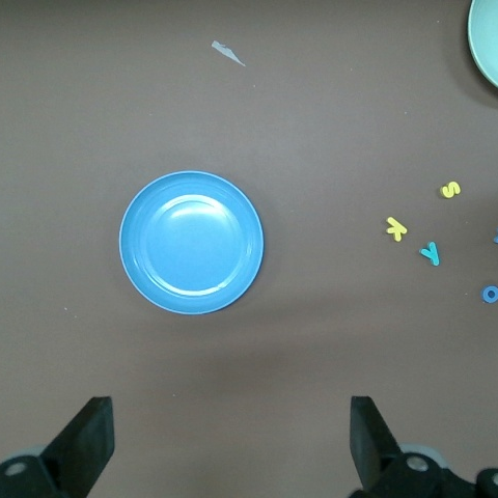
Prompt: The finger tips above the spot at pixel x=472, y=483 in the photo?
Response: yes

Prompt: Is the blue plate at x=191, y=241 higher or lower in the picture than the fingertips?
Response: higher

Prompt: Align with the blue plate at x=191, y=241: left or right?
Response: left

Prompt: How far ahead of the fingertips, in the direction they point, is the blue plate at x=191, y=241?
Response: 408 millimeters

